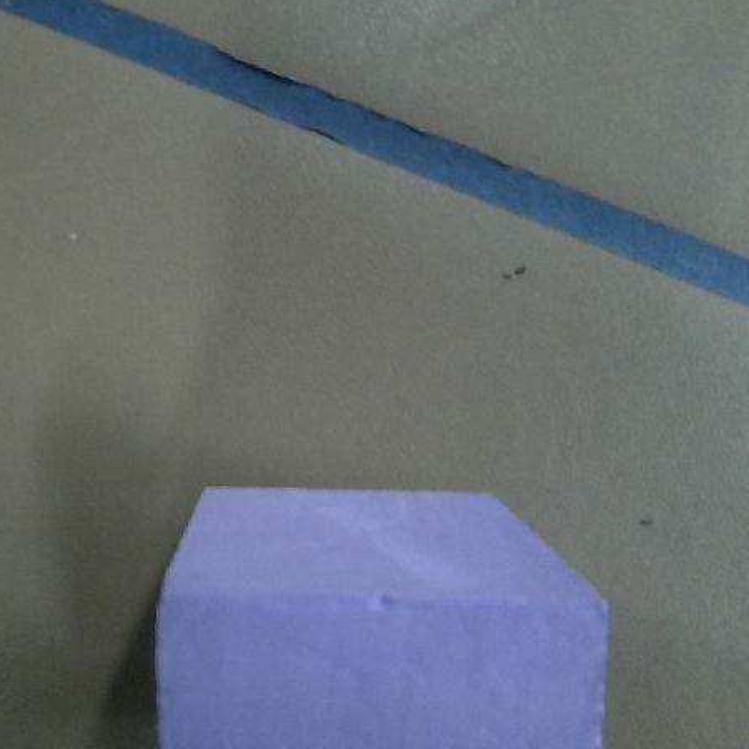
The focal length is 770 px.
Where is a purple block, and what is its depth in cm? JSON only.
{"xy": [333, 620], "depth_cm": 10.6}
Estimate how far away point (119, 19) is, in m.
0.18
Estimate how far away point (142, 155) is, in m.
0.18
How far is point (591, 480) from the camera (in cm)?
18.4
